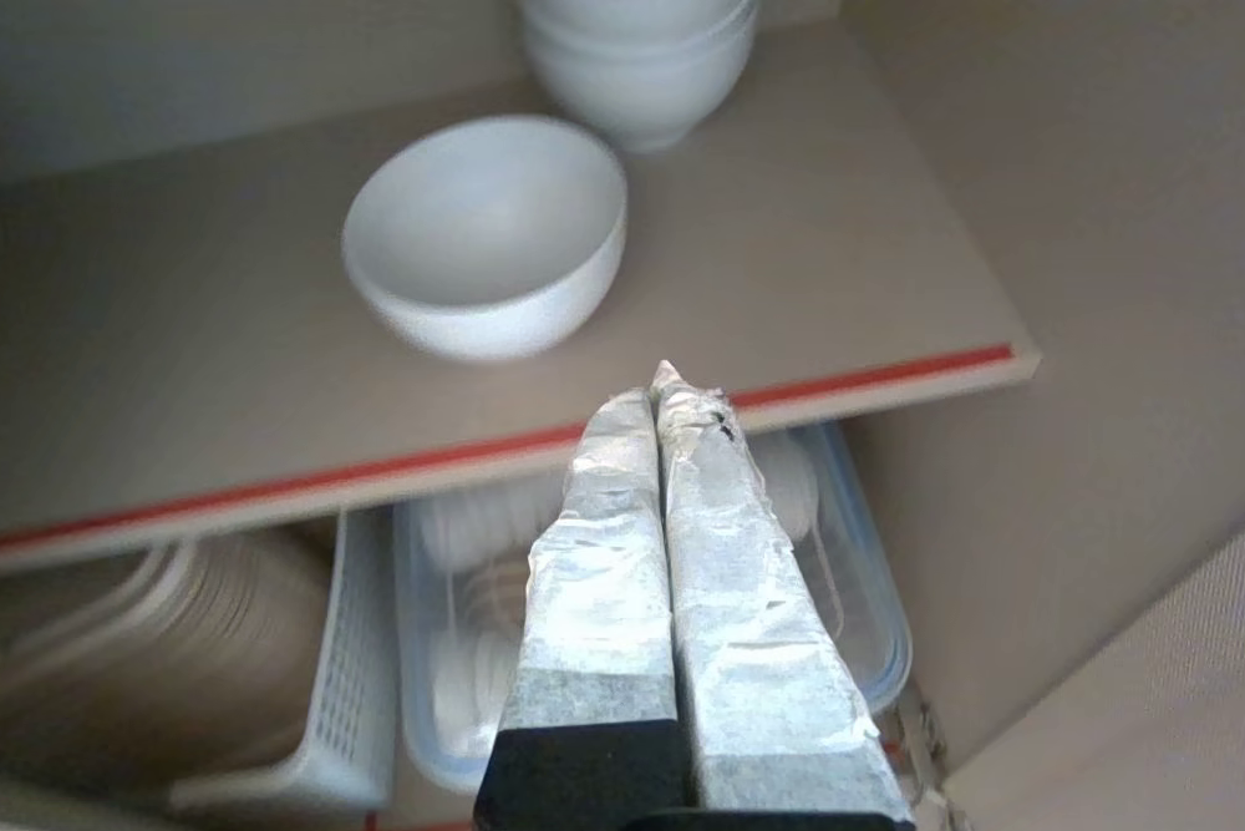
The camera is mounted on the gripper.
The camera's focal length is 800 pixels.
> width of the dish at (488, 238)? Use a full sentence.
The physical width of the dish at (488, 238) comes out to 118 mm.
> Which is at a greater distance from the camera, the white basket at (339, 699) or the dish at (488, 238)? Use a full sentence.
Comparing the white basket at (339, 699) with the dish at (488, 238), the object at greater depth is the white basket.
